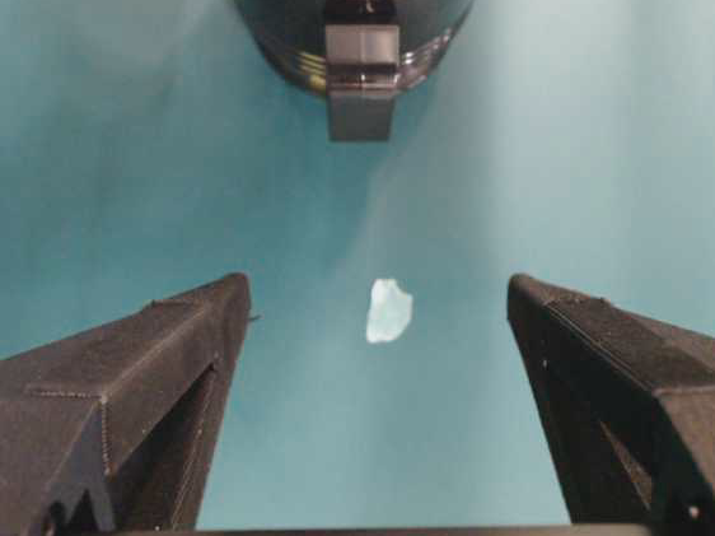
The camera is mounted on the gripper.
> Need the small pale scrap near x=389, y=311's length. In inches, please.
0.7 in
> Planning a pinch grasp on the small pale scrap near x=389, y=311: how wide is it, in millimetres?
13 mm
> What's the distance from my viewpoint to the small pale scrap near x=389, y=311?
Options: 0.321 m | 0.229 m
0.229 m
